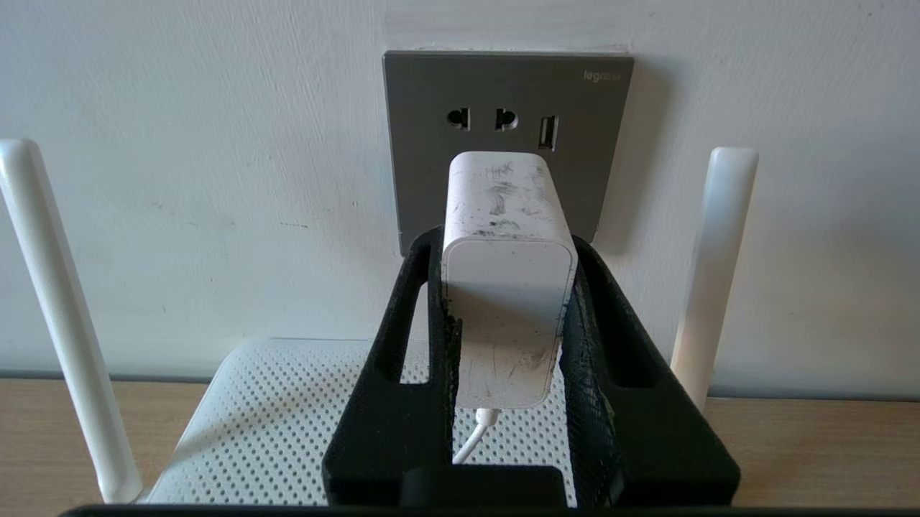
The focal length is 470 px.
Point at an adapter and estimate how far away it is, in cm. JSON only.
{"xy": [503, 286], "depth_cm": 10.2}
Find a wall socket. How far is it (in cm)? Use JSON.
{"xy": [431, 172], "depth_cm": 19.7}
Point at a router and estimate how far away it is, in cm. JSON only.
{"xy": [287, 409], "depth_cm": 24.0}
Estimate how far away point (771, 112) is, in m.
0.190
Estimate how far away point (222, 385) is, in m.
0.251
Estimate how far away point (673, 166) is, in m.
0.202
